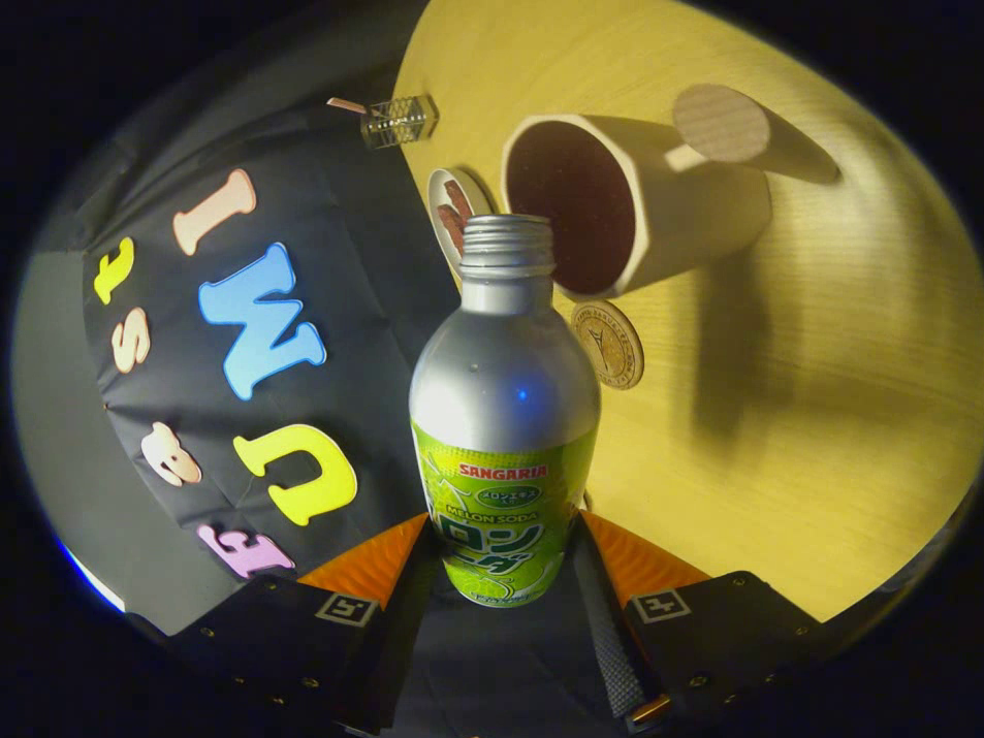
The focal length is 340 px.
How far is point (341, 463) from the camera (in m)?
0.757
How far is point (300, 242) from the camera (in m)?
0.628
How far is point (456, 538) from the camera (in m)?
0.111
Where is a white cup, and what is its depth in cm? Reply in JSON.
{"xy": [661, 206], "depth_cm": 7.3}
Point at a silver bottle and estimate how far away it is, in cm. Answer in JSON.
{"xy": [504, 413], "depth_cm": 8.5}
